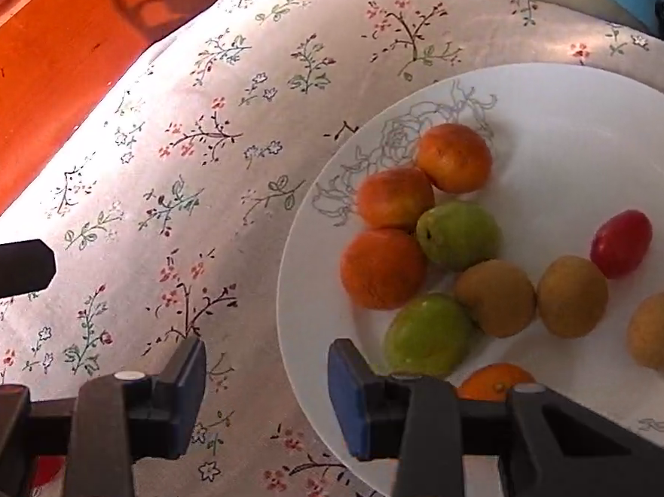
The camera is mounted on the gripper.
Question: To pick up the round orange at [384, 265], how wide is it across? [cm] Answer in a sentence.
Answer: The breadth of the round orange at [384, 265] is about 3.3 cm.

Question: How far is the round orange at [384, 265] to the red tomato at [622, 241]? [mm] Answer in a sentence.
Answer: Taking depth into account, the round orange at [384, 265] and the red tomato at [622, 241] are 91 mm apart.

